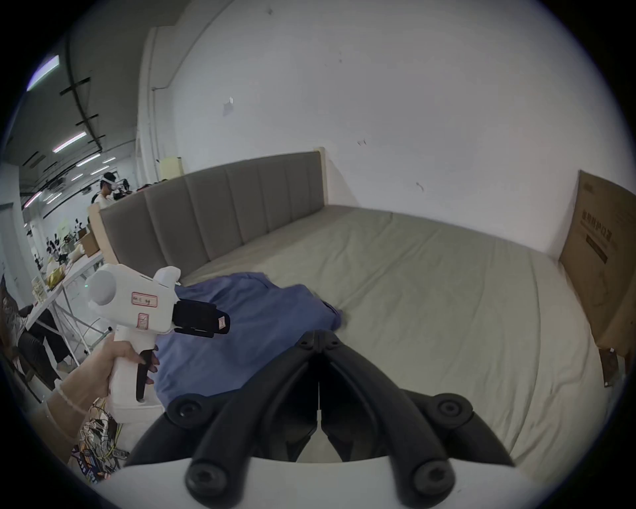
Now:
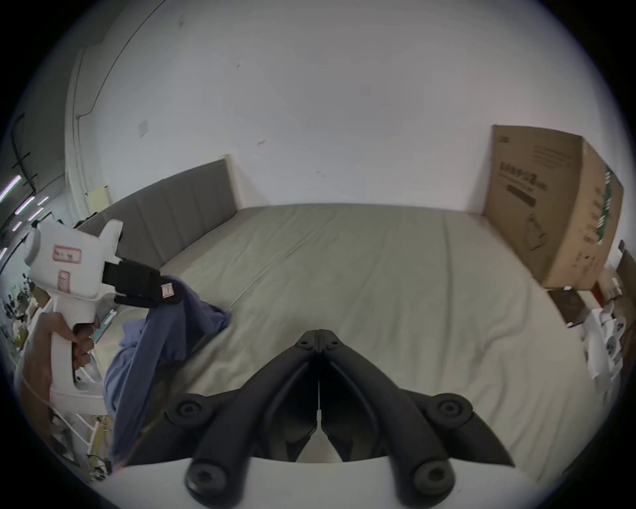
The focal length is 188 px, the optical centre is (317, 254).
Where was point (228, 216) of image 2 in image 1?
[315, 209]
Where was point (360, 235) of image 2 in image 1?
[462, 259]
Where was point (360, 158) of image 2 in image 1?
[462, 178]
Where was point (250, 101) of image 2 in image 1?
[354, 97]
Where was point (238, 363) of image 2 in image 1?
hidden
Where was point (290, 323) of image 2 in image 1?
[407, 342]
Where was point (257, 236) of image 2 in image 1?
[355, 238]
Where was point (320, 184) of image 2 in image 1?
[417, 197]
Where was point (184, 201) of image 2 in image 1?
[276, 185]
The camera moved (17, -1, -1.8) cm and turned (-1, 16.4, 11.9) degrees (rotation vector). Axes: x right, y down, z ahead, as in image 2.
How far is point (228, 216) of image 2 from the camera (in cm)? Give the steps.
Match in image 1: (315, 209)
Lens distortion: too large to triangulate
Depth ≈ 106.8 cm
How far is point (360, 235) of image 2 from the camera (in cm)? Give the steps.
Match in image 1: (462, 259)
Lens distortion: too large to triangulate
Depth ≈ 66.1 cm
